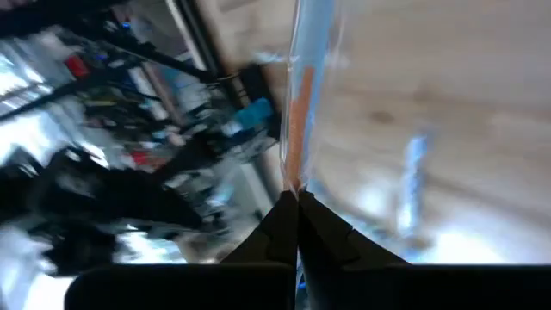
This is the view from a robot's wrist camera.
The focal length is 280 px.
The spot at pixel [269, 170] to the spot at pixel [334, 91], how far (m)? Approximately 0.421 metres.
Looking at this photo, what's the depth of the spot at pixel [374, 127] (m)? 0.345 metres, roughly.
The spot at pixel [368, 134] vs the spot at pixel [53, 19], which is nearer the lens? Going with the spot at pixel [368, 134].
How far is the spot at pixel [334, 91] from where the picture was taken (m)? The depth is 0.368 metres.
